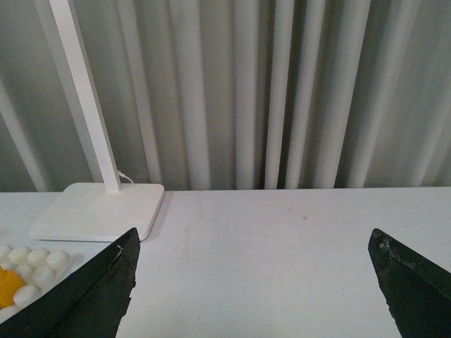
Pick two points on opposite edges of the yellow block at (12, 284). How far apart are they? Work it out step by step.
True size ≈ 4.1 cm
Edges: (12, 270), (12, 304)
Size in pixels = 304 − 270 = 34 px
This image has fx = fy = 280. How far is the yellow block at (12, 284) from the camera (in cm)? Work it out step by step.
Distance from the camera = focal length × true size ÷ size in pixels = 280 × 4.1 ÷ 34 = 33.8 cm
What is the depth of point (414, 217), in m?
0.521
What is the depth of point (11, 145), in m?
0.614
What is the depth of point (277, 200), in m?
0.578
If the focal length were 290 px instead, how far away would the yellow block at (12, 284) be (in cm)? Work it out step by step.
Distance from the camera = focal length × true size ÷ size in pixels = 290 × 4.1 ÷ 34 = 35.0 cm
